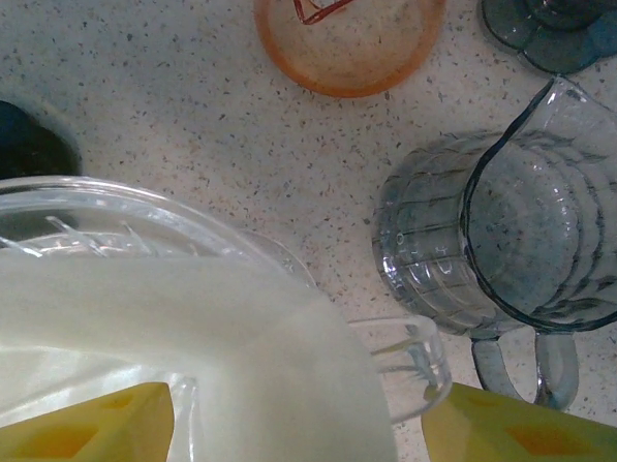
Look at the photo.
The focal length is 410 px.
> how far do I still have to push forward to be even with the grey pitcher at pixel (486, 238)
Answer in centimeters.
14.6 centimetres
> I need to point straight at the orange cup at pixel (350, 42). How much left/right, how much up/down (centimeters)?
3.3 centimetres to the right, 7.8 centimetres up
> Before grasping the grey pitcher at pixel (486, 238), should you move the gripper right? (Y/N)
Y
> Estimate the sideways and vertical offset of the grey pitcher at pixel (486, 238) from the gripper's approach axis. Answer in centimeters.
11.2 centimetres to the right, 2.4 centimetres down
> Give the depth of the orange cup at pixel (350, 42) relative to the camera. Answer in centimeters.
23.5 centimetres
